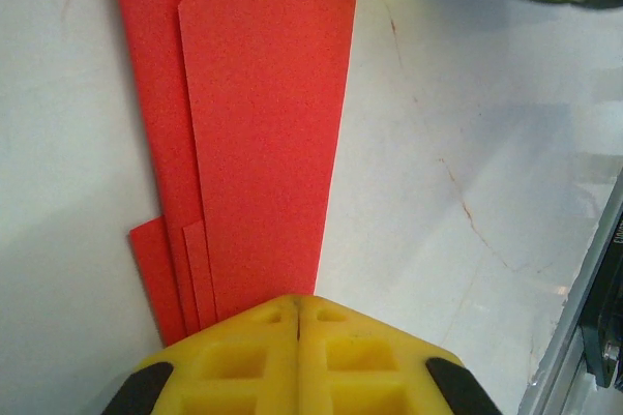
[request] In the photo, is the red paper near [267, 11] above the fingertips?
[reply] Yes.
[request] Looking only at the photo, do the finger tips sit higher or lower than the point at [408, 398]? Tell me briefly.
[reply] In the photo, the finger tips appear higher than the point at [408, 398].
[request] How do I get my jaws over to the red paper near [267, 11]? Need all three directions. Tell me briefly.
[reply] 0.3 in to the left, 2.5 in up and 0.9 in forward.
